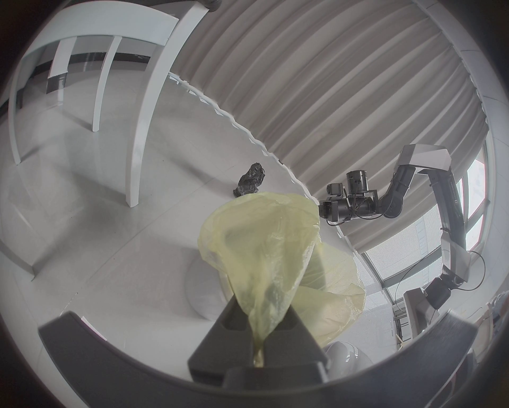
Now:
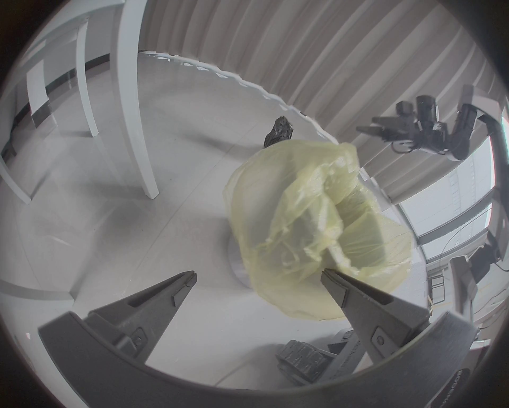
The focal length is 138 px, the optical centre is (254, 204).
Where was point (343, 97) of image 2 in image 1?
[318, 152]
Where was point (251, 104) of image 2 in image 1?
[237, 145]
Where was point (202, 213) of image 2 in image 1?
[172, 232]
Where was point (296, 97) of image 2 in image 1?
[277, 146]
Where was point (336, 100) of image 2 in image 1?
[312, 154]
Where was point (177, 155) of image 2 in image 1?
[161, 175]
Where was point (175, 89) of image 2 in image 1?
[174, 114]
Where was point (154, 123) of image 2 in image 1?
[148, 140]
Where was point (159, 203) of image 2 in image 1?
[135, 213]
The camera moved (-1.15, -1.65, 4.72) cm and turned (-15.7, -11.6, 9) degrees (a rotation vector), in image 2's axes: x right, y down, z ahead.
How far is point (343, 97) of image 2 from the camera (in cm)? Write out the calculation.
In image 1: (318, 152)
Lens distortion: too large to triangulate
Depth ≈ 75.6 cm
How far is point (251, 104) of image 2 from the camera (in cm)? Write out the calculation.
In image 1: (237, 145)
Lens distortion: too large to triangulate
Depth ≈ 74.9 cm
